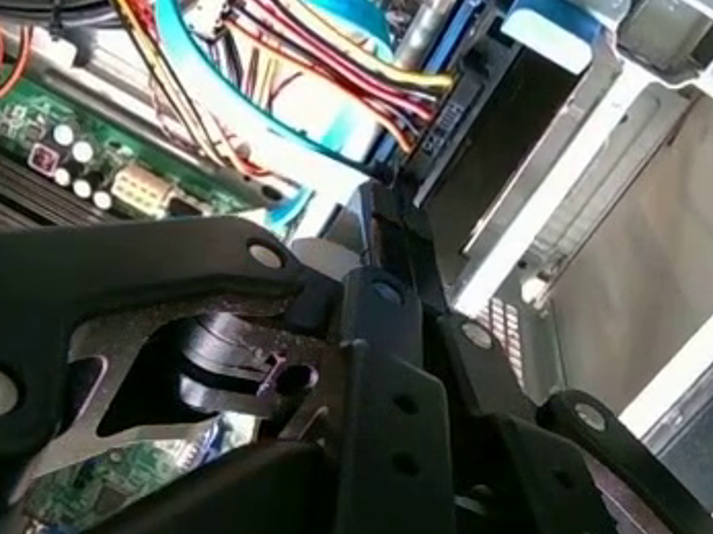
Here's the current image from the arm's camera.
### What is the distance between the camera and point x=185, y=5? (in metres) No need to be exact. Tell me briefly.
Along the camera's viewing axis, point x=185, y=5 is 0.16 metres out.

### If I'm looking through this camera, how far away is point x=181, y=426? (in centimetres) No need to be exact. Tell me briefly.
The distance between the lens and point x=181, y=426 is 11 centimetres.

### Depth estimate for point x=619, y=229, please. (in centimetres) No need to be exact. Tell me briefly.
In camera coordinates, point x=619, y=229 has a depth of 30 centimetres.

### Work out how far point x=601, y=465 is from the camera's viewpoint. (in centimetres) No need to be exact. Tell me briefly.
In this image, the depth of point x=601, y=465 is roughly 11 centimetres.

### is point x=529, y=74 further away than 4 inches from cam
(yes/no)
Yes

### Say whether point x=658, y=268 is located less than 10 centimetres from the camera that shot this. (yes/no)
No

